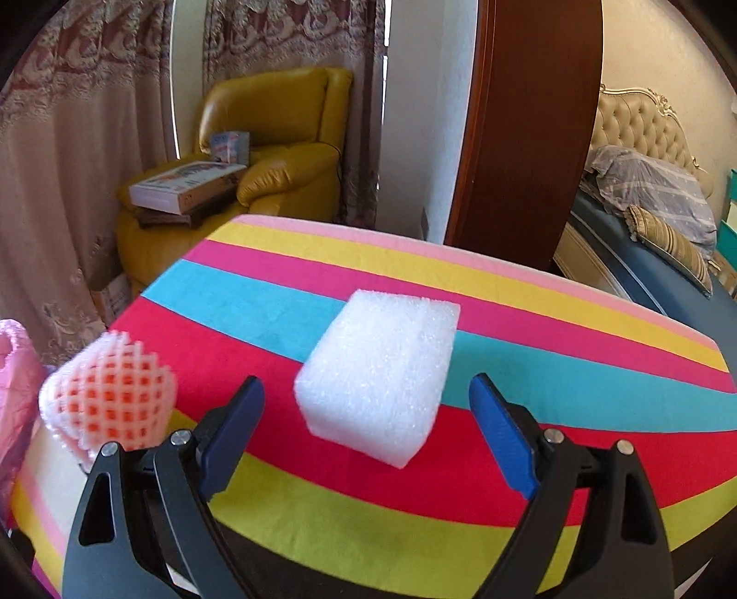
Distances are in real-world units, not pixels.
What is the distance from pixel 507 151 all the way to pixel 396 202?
99.4cm

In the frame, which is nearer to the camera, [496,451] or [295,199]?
[496,451]

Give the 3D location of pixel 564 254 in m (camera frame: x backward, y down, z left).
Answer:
(-1.243, -0.259, -1.047)

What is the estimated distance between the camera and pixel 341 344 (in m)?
0.106

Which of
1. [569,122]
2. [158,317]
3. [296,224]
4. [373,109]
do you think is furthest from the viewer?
[373,109]

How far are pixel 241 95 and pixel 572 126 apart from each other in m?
1.380

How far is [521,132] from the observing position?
1.357 feet

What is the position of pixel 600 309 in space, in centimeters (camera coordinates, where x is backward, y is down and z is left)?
(-21.8, 0.7, -23.7)

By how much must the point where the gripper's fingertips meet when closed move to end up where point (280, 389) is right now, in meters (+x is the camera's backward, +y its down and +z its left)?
(-0.026, 0.014, 0.052)

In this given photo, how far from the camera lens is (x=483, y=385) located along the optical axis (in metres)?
0.102

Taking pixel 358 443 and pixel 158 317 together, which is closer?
pixel 358 443

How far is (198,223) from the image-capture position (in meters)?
0.777

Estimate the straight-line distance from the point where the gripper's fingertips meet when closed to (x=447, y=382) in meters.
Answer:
0.059

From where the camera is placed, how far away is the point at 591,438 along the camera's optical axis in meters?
0.125

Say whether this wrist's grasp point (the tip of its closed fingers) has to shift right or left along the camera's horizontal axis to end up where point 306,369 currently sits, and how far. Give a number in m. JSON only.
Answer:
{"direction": "left", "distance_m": 0.024}

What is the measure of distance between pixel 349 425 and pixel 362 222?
5.392 feet

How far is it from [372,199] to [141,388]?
159.5 cm

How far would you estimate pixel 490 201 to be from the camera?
0.520 meters

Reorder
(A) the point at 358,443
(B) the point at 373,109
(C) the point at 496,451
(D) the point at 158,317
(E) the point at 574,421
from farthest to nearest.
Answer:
(B) the point at 373,109, (D) the point at 158,317, (E) the point at 574,421, (A) the point at 358,443, (C) the point at 496,451

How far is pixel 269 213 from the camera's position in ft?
2.424

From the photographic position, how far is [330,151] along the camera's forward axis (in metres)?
1.022

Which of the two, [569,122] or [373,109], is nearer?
[569,122]

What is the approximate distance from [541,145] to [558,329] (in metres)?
0.437

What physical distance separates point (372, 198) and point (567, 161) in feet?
4.034

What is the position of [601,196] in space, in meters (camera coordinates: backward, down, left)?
(-1.013, -0.546, -1.202)

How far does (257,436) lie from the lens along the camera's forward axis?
0.431 ft

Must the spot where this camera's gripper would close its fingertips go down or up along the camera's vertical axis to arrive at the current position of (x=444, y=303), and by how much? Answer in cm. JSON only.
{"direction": "up", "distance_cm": 3.6}
